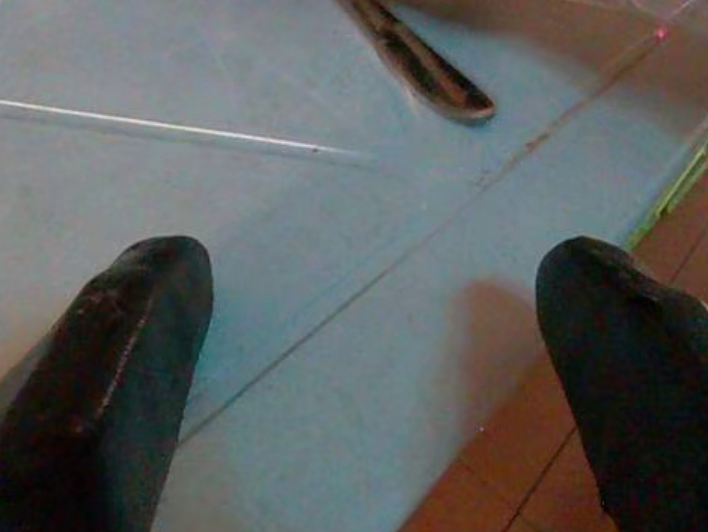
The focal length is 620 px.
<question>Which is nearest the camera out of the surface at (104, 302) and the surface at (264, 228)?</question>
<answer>The surface at (104, 302).</answer>
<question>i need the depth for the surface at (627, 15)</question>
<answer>19.6 cm.</answer>
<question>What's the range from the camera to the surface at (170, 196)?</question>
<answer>11.9 cm.</answer>
